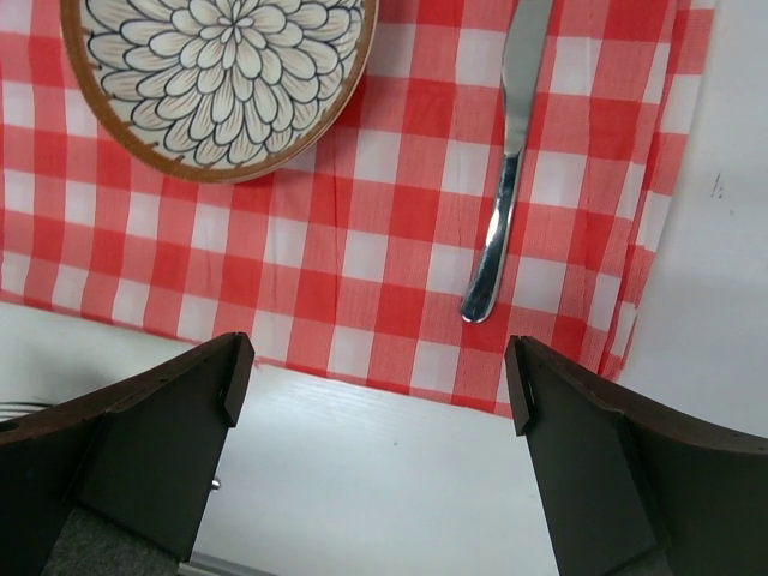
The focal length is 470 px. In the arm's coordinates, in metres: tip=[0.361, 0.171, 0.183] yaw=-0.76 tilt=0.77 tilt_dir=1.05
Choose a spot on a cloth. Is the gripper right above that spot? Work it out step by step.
Cloth: pixel (337, 257)
Where the gripper would land: (443, 283)
Error right in the image ≈ -0.070 m
Error up in the image ≈ 0.017 m
Image right, in the arm's axes = (cos(yaw), sin(yaw)) = (cos(-0.76), sin(-0.76)) = (0.725, -0.689)
Image up, in the arm's axes = (-sin(yaw), cos(yaw)) = (0.689, 0.725)
Move = error right · image right + error up · image up = -0.070 · (0.725, -0.689) + 0.017 · (0.689, 0.725) = (-0.039, 0.061) m
Goal = tip + move = (0.361, 0.171) + (-0.039, 0.061) = (0.322, 0.232) m
Distance to move = √((-0.039)² + 0.061²) = 0.072 m
Lined up (within 0.02 m)? 0.072 ≥ 0.02, so no
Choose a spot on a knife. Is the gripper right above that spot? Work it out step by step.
Knife: pixel (523, 47)
Where the gripper would land: (443, 283)
Error right in the image ≈ 0.046 m
Error up in the image ≈ 0.140 m
Image right, in the arm's axes = (cos(yaw), sin(yaw)) = (cos(-0.76), sin(-0.76)) = (0.725, -0.689)
Image up, in the arm's axes = (-sin(yaw), cos(yaw)) = (0.689, 0.725)
Move = error right · image right + error up · image up = 0.046 · (0.725, -0.689) + 0.140 · (0.689, 0.725) = (0.130, 0.070) m
Goal = tip + move = (0.361, 0.171) + (0.130, 0.070) = (0.491, 0.241) m
Distance to move = √(0.130² + 0.070²) = 0.148 m
Lined up (within 0.02 m)? 0.148 ≥ 0.02, so no
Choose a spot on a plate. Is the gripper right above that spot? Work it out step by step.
Plate: pixel (214, 90)
Where the gripper would land: (443, 283)
Error right in the image ≈ -0.152 m
Error up in the image ≈ 0.126 m
Image right, in the arm's axes = (cos(yaw), sin(yaw)) = (cos(-0.76), sin(-0.76)) = (0.725, -0.689)
Image up, in the arm's axes = (-sin(yaw), cos(yaw)) = (0.689, 0.725)
Move = error right · image right + error up · image up = -0.152 · (0.725, -0.689) + 0.126 · (0.689, 0.725) = (-0.023, 0.196) m
Goal = tip + move = (0.361, 0.171) + (-0.023, 0.196) = (0.338, 0.367) m
Distance to move = √((-0.023)² + 0.196²) = 0.197 m
Lined up (within 0.02 m)? 0.197 ≥ 0.02, so no
